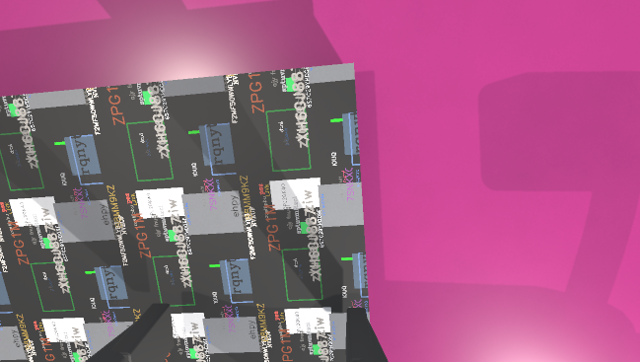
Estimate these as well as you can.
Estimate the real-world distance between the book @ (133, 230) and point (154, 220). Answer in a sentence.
Between the book @ (133, 230) and point (154, 220), the distance is 11 mm.
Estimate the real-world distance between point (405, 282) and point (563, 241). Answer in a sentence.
Between point (405, 282) and point (563, 241), the distance is 72 mm.
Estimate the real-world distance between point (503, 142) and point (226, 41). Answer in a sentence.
Between point (503, 142) and point (226, 41), the distance is 124 mm.
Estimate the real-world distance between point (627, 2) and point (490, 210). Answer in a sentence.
Between point (627, 2) and point (490, 210), the distance is 94 mm.
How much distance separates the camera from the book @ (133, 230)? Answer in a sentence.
From the lens, the book @ (133, 230) is about 156 mm away.
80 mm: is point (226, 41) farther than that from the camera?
yes
